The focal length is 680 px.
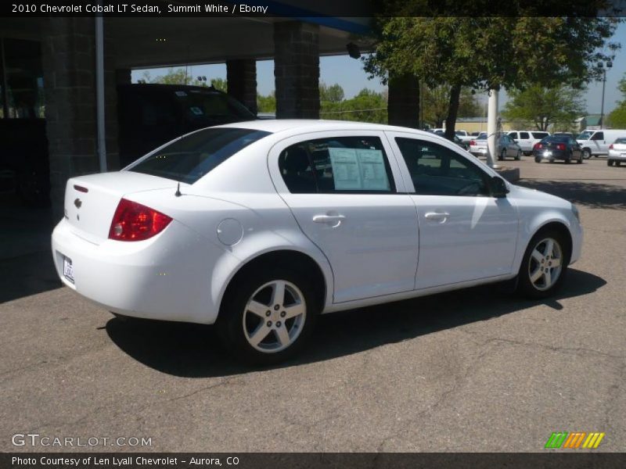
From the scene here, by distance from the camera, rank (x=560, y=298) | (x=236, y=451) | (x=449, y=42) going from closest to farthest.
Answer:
(x=236, y=451) < (x=560, y=298) < (x=449, y=42)

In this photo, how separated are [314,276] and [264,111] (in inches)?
2790

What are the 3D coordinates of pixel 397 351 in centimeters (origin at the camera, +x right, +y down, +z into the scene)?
(62, 86, 496)

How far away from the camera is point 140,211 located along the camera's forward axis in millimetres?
4215

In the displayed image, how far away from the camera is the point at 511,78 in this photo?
506 inches

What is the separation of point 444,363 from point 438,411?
2.57ft

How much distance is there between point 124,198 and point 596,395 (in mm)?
3208

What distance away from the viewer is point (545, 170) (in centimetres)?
2789

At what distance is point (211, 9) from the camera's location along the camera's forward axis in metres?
11.1

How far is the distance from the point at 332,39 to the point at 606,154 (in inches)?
1212

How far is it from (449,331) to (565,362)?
0.95m

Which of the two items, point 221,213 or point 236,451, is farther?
point 221,213

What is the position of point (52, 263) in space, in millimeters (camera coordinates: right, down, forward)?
(-2966, 326, 7742)

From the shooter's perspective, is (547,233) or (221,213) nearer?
(221,213)

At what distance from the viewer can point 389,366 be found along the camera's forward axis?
15.3ft

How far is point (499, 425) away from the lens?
380cm

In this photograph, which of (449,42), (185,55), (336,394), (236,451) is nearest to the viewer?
(236,451)

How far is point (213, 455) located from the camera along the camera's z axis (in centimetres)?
345

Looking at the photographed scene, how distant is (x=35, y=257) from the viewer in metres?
8.05

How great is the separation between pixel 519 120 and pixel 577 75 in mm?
61851

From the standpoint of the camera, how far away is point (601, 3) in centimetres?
1310

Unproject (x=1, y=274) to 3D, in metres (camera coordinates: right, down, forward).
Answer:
(-3.31, 0.43, 7.20)

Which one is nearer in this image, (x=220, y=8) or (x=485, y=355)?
(x=485, y=355)
